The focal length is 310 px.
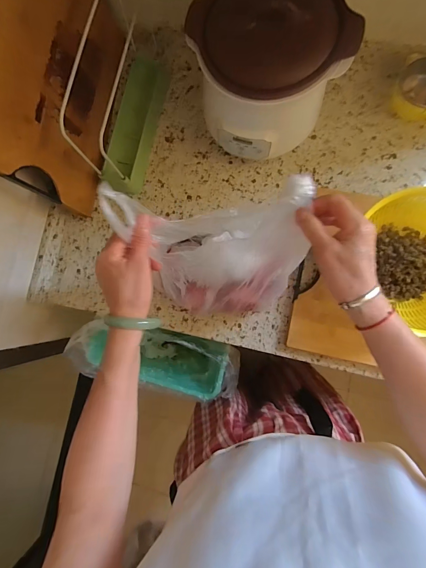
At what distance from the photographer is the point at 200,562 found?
0.692 feet

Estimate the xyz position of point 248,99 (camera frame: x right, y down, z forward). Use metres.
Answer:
(0.049, -0.259, 0.424)

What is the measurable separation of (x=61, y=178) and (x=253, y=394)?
865 mm

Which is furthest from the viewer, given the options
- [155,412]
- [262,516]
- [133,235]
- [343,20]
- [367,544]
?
[155,412]

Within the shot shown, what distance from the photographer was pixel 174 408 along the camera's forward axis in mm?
1328

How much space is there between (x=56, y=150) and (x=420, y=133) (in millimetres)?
656

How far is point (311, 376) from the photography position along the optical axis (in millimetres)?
790

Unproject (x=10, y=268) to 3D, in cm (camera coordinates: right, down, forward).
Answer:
(-35.7, -2.8, 52.6)

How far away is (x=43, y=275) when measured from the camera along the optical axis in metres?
0.59

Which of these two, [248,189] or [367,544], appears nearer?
[367,544]

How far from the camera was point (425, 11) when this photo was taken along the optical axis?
1.667ft

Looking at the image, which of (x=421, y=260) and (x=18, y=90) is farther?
(x=421, y=260)

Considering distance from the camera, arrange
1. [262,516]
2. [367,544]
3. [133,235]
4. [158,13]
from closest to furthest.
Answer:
[367,544] → [262,516] → [133,235] → [158,13]

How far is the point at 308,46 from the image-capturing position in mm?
392

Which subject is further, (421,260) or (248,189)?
(248,189)

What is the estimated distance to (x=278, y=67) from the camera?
0.40m

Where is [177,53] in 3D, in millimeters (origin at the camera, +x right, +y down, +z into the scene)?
(-74, -485, 625)

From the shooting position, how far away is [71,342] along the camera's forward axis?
23.66 inches

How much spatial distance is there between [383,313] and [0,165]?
1.671ft

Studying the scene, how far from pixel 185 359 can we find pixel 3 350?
1.194 ft

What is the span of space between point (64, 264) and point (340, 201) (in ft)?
1.74

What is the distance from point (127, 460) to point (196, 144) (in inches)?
21.68

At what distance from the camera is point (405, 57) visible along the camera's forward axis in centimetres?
57.3
